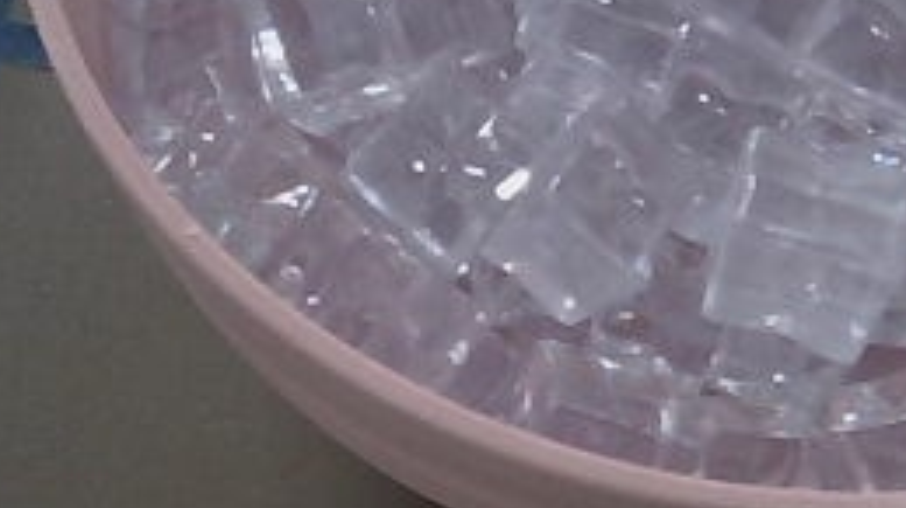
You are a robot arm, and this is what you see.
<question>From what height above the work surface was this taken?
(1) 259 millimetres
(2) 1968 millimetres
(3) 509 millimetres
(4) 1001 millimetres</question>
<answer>1</answer>
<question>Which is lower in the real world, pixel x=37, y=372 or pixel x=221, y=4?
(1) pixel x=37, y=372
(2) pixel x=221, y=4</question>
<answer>1</answer>
